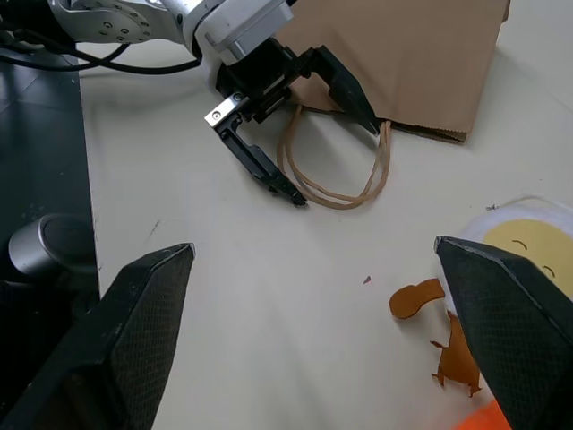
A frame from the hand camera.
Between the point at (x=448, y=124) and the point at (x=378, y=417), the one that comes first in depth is the point at (x=378, y=417).
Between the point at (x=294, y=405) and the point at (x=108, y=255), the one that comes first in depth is the point at (x=294, y=405).
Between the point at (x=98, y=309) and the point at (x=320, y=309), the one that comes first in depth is the point at (x=98, y=309).
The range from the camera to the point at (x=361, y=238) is 23.7 centimetres.
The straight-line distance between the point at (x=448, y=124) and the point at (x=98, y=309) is 28.2 centimetres.
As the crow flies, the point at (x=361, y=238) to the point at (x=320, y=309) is 5.6 centimetres.
